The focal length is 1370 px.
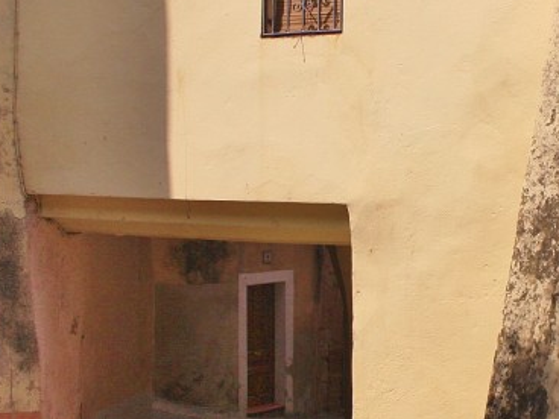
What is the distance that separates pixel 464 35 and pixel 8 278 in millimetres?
4855

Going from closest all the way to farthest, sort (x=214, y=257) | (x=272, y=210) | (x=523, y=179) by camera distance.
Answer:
(x=523, y=179) → (x=272, y=210) → (x=214, y=257)

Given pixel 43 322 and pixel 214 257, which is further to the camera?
pixel 214 257

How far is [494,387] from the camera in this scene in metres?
8.17

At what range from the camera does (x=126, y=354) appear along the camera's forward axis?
14.1 meters

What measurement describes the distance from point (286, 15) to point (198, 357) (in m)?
9.68

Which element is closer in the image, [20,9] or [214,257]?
[20,9]

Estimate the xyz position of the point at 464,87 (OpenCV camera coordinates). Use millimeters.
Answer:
(1315, -875, 9720)

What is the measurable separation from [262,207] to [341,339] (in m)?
9.34

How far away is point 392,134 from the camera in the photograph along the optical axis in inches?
397

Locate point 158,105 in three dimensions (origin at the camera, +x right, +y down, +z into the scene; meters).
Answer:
(-0.99, -0.86, 11.50)

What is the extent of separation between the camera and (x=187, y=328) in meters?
19.7

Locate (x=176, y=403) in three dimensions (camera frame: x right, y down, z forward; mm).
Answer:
(-1431, 2736, 19691)

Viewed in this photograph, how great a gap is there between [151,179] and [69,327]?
208 centimetres

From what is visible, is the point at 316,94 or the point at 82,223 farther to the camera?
the point at 82,223

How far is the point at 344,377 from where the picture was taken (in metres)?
19.8

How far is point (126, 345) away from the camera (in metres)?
14.1

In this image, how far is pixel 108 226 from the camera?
1250 centimetres

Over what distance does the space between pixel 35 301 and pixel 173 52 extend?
106 inches

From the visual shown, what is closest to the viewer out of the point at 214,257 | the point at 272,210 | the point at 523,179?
the point at 523,179

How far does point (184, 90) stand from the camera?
11.3m

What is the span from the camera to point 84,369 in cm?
1323

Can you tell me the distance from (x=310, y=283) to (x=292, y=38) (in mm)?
10321
